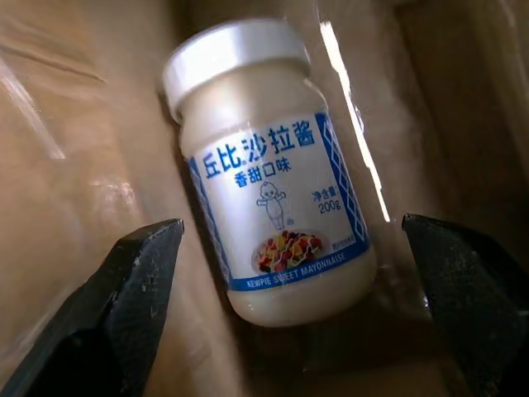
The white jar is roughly 5.1 cm across.
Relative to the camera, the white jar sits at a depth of 10.0 cm.
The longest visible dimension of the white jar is 9.8 cm.
